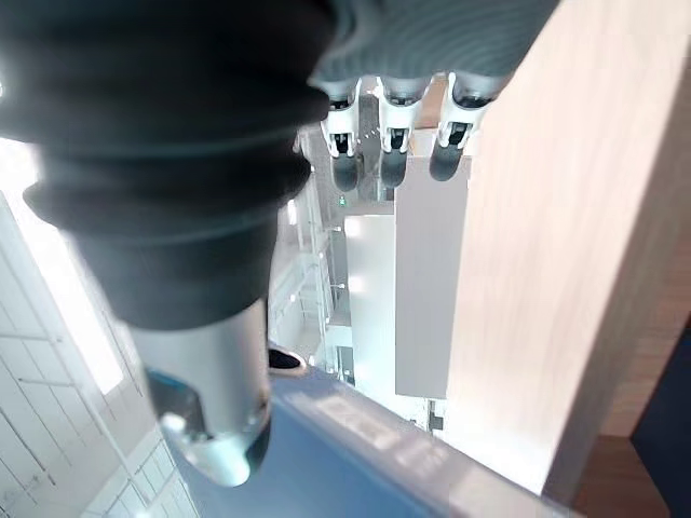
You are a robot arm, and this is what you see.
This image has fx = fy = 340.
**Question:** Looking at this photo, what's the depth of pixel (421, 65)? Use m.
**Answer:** roughly 0.085 m

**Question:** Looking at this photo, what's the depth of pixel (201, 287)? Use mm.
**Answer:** roughly 65 mm

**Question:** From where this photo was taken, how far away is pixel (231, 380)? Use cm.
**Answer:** roughly 7.9 cm

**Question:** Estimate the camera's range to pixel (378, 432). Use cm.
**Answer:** roughly 13.6 cm

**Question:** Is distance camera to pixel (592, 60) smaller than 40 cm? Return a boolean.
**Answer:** true

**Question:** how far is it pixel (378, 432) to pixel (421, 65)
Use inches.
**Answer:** roughly 4.9 in

